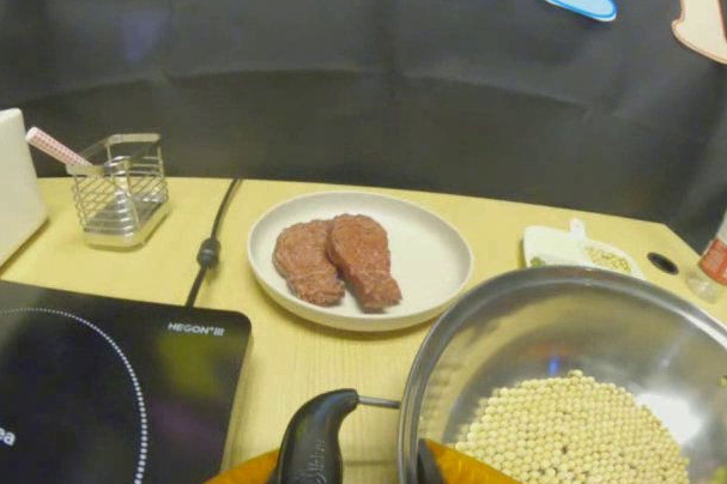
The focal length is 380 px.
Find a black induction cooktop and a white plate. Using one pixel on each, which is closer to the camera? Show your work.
Black induction cooktop: pixel (104, 380), depth ≈ 16.4 cm
White plate: pixel (429, 248), depth ≈ 40.3 cm
Compare the depths: 16.4 < 40.3
Closer to the camera: black induction cooktop
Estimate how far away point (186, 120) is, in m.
0.480
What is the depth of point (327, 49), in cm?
43.9
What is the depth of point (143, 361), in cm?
18.1
